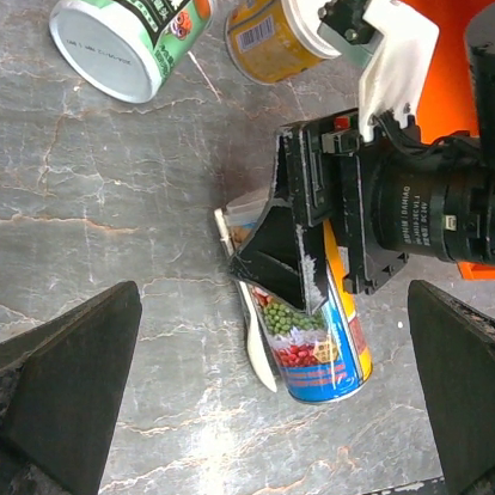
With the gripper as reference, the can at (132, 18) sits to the left.
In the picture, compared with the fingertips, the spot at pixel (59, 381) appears lower.
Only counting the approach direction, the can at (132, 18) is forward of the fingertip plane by 14.6 centimetres.
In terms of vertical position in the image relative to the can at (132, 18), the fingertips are further down.
